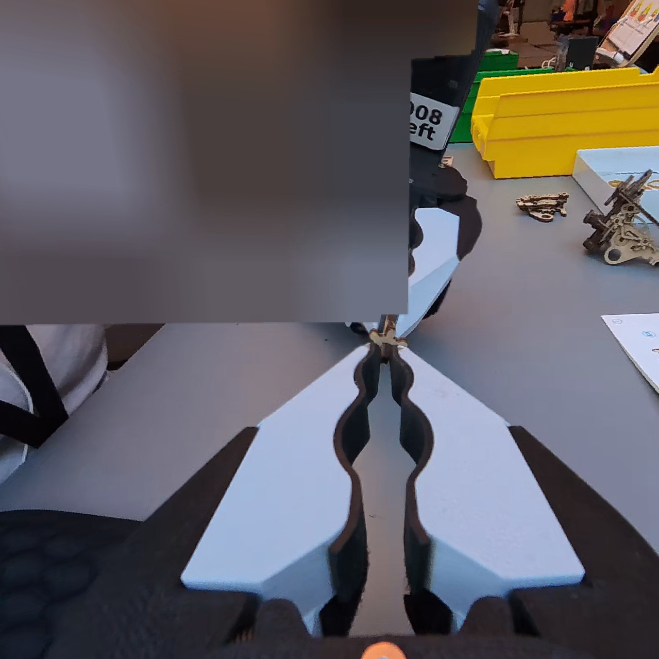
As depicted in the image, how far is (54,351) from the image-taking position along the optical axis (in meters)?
0.290

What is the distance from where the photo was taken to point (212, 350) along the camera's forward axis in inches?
12.89

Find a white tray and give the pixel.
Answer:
(656, 170)

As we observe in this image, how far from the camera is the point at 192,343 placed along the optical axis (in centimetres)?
34.0

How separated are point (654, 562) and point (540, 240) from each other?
0.411 metres

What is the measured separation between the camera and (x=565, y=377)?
0.785 feet

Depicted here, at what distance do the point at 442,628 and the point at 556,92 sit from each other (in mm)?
604

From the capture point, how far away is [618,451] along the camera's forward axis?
0.188 meters

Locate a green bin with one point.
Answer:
(463,128)

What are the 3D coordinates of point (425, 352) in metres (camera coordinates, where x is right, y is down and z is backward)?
(0.069, 0.018, -0.285)

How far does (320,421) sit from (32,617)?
14.9cm

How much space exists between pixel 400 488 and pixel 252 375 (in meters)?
0.138

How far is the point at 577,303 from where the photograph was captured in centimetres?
30.5

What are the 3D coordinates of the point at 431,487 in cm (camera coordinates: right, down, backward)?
(2.0, 3.0, -7.4)

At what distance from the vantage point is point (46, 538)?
18.5 cm

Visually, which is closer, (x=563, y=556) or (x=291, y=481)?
(x=563, y=556)

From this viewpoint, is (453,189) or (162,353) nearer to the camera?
(453,189)

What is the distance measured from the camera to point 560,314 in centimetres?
29.7
